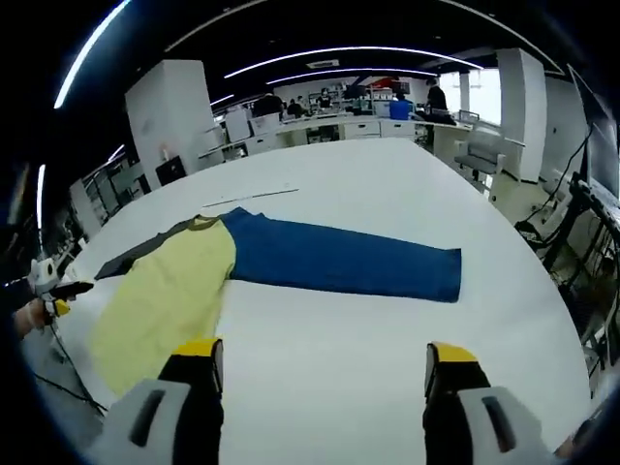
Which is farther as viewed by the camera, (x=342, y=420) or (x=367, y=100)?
(x=367, y=100)

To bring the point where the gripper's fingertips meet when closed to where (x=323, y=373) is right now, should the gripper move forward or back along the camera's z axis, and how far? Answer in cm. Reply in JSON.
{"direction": "forward", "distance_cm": 2.7}

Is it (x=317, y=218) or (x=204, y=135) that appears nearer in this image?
(x=317, y=218)

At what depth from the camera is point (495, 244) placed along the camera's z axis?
233 mm

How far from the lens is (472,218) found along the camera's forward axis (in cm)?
29.2

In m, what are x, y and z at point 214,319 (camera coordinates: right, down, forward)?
(-0.126, 0.085, 0.208)

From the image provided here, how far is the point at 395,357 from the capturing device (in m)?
0.15

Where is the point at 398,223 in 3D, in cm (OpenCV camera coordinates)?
(12.5, -3.8, 31.0)

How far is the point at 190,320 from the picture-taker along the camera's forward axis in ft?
0.69

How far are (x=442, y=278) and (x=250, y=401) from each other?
24.1 centimetres

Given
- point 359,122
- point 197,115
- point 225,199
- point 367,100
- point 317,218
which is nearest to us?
point 317,218

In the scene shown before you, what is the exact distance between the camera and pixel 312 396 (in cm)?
13.8

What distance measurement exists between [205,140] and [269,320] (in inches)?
109.55

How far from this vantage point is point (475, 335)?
0.480 feet

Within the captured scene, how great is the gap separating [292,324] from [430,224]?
257 millimetres

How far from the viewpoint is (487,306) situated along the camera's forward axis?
16.5cm

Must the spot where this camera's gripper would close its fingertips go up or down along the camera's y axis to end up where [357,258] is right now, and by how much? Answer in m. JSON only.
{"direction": "up", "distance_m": 0.041}

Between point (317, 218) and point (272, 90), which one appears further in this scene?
point (272, 90)

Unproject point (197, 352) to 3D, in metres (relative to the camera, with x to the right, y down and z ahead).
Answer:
(-0.059, 0.050, 0.075)

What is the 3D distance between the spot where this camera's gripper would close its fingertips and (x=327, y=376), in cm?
6.2

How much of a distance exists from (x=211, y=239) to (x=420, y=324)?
1.200 ft

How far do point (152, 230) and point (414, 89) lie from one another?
658.0 cm

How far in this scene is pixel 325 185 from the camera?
1.543ft

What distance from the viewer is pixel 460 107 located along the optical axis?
354.5cm

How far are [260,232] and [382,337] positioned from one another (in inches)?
10.07

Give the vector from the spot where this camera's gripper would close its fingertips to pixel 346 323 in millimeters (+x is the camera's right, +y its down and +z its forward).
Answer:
(14, 20, 65)

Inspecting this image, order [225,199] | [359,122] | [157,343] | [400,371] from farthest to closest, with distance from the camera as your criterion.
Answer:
[359,122] → [225,199] → [157,343] → [400,371]
